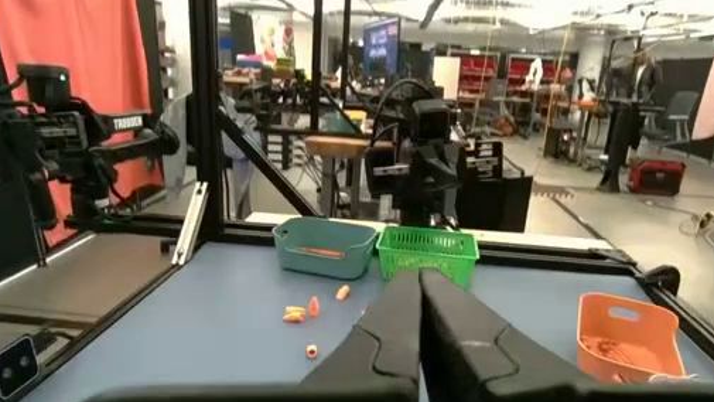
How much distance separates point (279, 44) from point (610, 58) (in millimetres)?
3226

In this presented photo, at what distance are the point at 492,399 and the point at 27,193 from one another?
2.681 feet

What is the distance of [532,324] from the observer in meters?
0.59

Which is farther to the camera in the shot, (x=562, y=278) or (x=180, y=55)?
(x=180, y=55)

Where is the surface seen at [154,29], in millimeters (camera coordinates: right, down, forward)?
(-1513, -1285, 3549)

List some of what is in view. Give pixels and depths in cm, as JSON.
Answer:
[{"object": "red curtain", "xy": [77, 37], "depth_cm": 280.9}]

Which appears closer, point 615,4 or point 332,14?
point 332,14

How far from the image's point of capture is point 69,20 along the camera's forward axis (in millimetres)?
2739

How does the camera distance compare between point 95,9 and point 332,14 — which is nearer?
point 95,9

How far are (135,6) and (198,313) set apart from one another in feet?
11.42

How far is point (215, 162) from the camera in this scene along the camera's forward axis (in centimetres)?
79.2

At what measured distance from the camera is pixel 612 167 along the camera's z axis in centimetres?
472.2

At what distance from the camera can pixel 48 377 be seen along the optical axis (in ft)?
1.47

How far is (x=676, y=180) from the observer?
4.64 m

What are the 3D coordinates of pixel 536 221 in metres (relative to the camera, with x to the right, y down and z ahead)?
(1.476, 0.169, 3.729)

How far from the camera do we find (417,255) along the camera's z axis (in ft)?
2.21

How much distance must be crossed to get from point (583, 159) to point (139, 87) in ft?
14.14

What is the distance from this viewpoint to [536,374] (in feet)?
0.19
